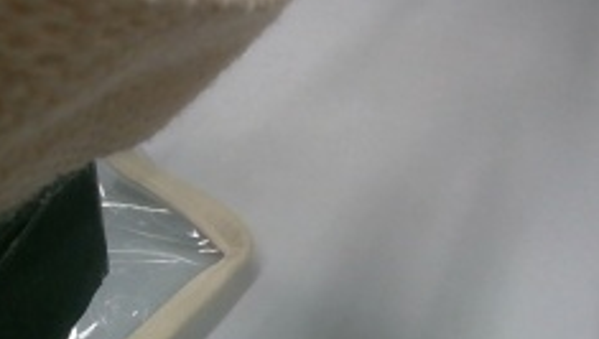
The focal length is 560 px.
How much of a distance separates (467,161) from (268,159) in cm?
8.1

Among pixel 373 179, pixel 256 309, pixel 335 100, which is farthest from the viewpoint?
pixel 335 100

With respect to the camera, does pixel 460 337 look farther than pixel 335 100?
No

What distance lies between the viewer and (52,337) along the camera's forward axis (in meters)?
0.078

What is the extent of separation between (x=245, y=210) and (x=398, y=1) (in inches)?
7.47

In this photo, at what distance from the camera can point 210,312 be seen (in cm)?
16.0

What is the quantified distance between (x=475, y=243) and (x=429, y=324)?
0.040m

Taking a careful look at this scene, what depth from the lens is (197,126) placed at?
0.224 meters

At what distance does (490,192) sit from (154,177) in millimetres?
126

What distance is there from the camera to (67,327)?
0.268ft

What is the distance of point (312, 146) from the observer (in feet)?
0.725

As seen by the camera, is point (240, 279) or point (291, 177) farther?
point (291, 177)

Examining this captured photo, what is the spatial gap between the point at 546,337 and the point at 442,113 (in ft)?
0.361

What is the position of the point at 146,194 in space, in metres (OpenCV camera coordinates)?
(-0.052, 0.008, 0.188)

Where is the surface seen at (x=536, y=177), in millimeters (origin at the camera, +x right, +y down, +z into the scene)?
(96, 3, 222)

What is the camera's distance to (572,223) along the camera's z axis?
0.674ft

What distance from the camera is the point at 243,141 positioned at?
22.0 cm

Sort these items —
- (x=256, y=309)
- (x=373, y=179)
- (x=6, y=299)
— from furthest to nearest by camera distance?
(x=373, y=179), (x=256, y=309), (x=6, y=299)

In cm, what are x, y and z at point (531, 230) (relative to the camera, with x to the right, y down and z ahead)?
(8.4, 2.2, 20.0)

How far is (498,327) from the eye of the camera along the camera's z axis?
0.169 metres

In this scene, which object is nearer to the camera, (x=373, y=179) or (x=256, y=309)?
(x=256, y=309)

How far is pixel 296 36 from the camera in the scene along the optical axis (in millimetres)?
283

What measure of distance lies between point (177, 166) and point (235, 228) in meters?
0.037
